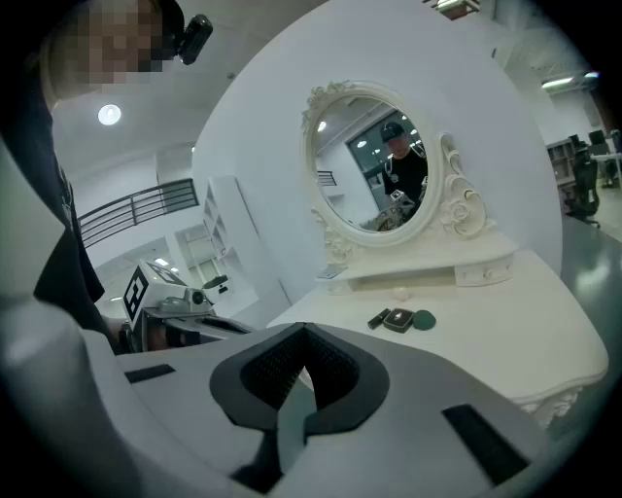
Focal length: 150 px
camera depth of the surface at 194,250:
3141 mm.
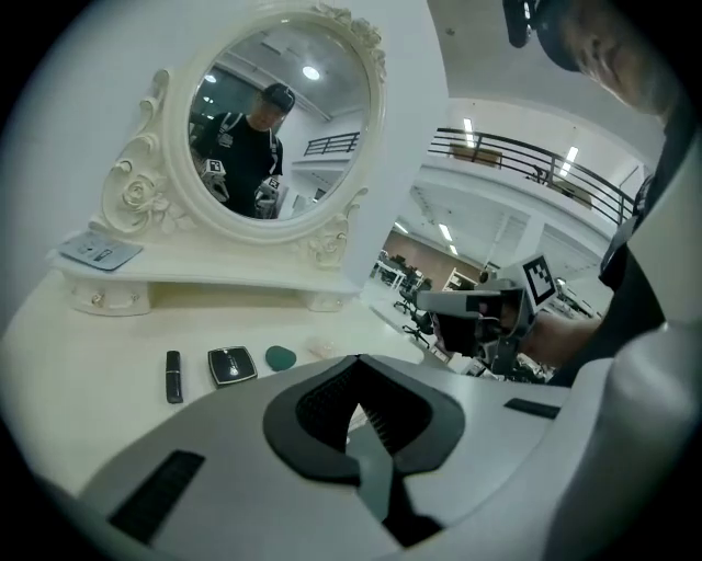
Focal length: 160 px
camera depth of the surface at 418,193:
3135 mm.
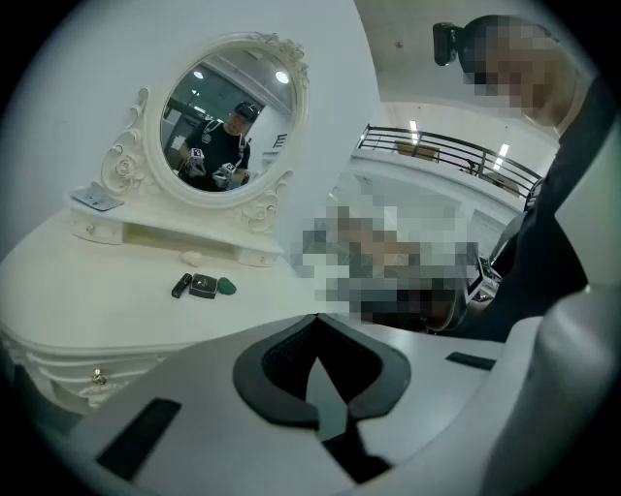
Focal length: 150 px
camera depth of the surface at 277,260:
745 mm.
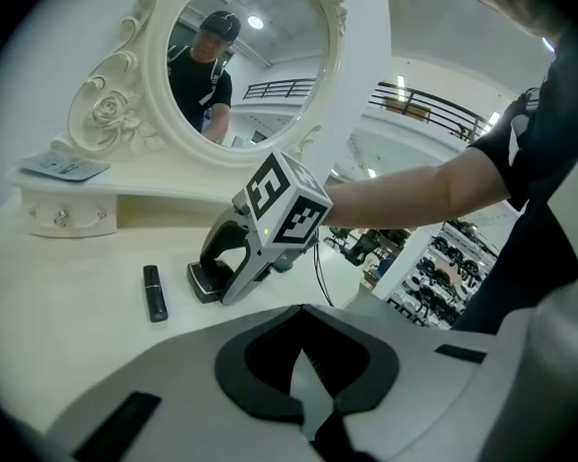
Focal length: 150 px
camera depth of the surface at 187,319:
149 mm.
